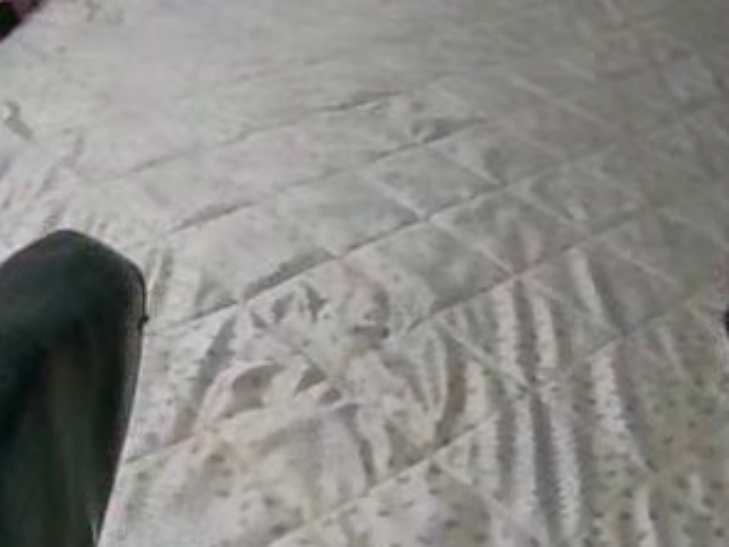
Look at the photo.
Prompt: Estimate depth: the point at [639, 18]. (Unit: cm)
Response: about 124.2 cm

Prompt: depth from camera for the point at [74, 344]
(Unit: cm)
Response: about 8.1 cm

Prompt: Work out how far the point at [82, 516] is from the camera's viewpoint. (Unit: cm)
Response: about 8.6 cm

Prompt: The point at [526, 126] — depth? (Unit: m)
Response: about 0.965 m

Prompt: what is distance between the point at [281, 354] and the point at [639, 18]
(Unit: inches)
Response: about 31.3 in

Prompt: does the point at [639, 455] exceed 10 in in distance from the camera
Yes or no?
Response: yes

